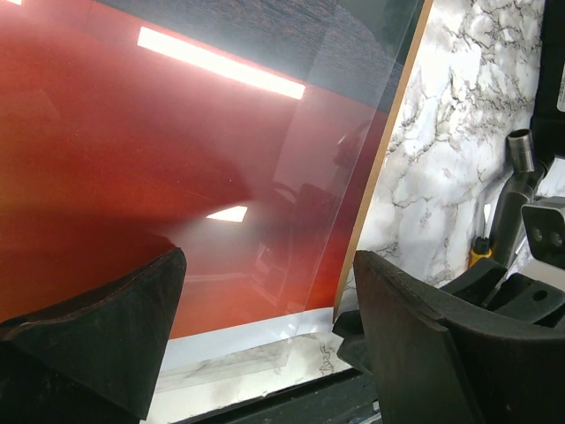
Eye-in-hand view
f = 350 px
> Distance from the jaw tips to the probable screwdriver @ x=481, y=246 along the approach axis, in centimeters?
Still 12.6 centimeters.
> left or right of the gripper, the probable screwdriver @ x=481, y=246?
Right.
